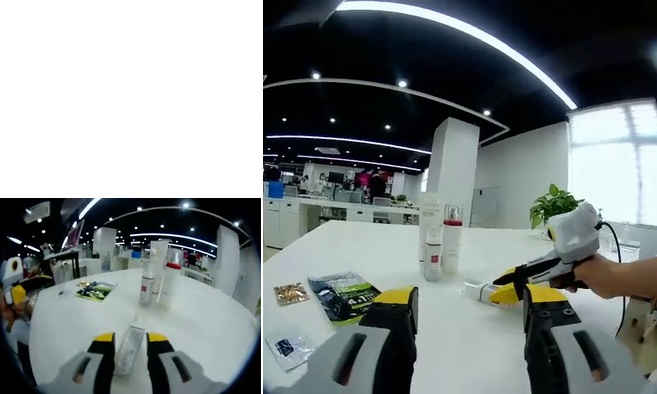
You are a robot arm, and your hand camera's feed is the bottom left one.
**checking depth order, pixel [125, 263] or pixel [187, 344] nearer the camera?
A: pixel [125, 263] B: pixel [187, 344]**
B

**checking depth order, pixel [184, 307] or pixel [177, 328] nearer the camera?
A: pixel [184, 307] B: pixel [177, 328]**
B

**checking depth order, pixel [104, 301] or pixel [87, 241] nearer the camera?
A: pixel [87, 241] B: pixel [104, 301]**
B

